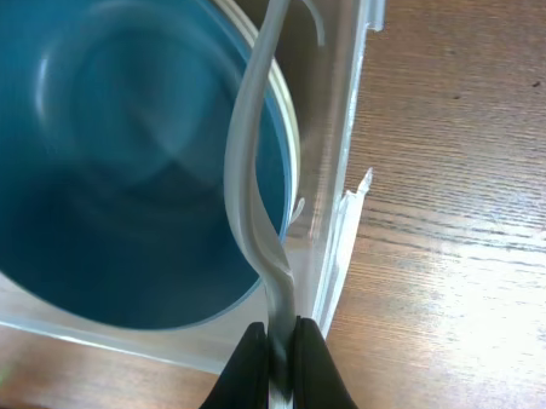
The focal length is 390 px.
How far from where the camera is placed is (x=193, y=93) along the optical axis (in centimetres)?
20.0

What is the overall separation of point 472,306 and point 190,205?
0.195 meters

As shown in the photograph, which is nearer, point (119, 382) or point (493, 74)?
point (493, 74)

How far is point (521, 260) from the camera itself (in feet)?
0.781

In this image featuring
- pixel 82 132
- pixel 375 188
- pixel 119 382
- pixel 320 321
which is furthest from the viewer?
pixel 119 382

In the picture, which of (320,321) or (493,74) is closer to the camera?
(493,74)

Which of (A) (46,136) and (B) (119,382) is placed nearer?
(A) (46,136)

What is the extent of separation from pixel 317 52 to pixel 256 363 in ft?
0.557

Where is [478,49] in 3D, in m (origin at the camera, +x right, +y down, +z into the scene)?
(0.100, -0.075, 0.188)

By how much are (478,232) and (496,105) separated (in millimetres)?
77

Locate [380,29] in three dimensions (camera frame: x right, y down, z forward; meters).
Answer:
(0.053, -0.087, 0.192)

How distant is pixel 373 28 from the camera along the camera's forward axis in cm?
19.3

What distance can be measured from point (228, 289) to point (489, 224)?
0.159 metres

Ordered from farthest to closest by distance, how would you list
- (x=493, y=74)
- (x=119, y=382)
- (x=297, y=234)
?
(x=119, y=382) → (x=297, y=234) → (x=493, y=74)

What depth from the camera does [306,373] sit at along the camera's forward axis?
0.225ft

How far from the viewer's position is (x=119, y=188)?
0.225m

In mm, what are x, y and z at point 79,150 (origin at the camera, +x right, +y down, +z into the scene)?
(-108, -30, 216)

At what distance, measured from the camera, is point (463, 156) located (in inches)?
8.47

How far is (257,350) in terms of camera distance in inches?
3.11

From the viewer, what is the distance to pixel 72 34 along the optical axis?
0.186 m

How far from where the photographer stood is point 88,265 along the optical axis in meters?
0.207

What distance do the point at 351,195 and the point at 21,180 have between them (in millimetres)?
182

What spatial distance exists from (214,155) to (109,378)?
0.961 feet
